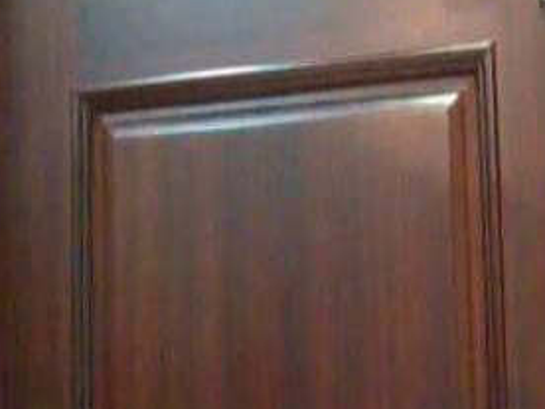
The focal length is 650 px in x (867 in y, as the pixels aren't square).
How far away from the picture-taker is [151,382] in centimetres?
68.7

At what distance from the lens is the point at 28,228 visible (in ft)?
2.424

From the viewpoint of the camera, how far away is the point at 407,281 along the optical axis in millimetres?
637

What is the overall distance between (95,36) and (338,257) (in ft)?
1.077

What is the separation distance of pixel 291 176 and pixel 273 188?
0.069 feet

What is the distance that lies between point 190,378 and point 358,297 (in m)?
0.187

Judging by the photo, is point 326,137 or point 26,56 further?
point 26,56

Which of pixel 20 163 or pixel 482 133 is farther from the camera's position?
pixel 20 163

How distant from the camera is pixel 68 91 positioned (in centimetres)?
75.2

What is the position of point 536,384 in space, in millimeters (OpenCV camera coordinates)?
(257, 131, 590)

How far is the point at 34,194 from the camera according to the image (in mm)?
743

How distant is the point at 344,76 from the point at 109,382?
0.347 meters

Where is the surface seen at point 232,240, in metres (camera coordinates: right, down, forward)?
(-0.041, 0.030, 0.688)

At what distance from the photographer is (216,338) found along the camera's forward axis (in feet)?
2.221

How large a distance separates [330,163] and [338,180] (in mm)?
16

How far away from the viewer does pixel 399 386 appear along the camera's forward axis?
0.624 m

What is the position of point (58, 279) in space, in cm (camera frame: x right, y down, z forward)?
(-22.8, 6.3, 72.3)

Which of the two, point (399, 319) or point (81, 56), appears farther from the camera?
point (81, 56)

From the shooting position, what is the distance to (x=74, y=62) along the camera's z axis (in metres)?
0.755

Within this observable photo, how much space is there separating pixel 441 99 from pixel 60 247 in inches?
16.67

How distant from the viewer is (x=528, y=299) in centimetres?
60.3
